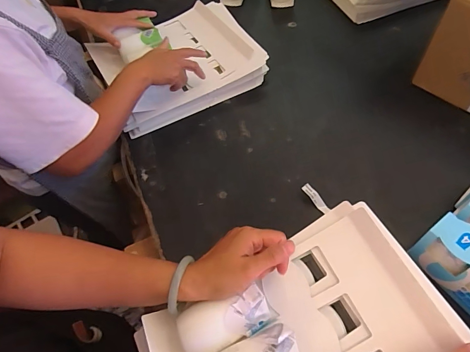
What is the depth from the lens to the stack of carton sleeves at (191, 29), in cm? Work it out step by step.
Edge pixels: (108, 85), (242, 28)
Physical size parallel to the image plane ≈ 34.6 cm
Size in the image = √((242 - 108)² + (85 - 28)²) = 146 px
Focal length ≈ 330 px
Distance from the camera = focal length × physical size / size in the image = 330 × 34.6 / 146 = 78.2 cm
